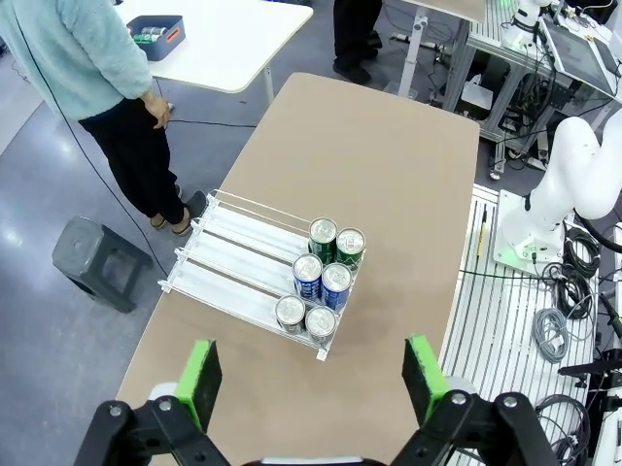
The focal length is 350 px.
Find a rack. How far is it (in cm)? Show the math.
Pixel: (243, 248)
Opposite edges: (242, 319), (289, 213)
Size in pixels = √((289 - 242)² + (319 - 213)²) = 116 px
Real size ≈ 25.9 cm
Distance = focal length · real size / size in pixels = 350 · 25.9 / 116 = 78.1 cm
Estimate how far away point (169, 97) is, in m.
2.273
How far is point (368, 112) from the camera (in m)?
0.937
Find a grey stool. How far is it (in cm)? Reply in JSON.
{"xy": [87, 249], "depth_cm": 128.8}
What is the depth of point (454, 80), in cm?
169.0
